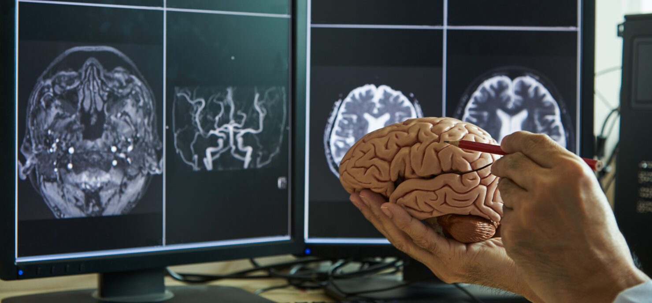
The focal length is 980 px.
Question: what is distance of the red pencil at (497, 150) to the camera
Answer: 0.906 metres.

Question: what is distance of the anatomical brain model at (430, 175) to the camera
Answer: 1.000 metres.

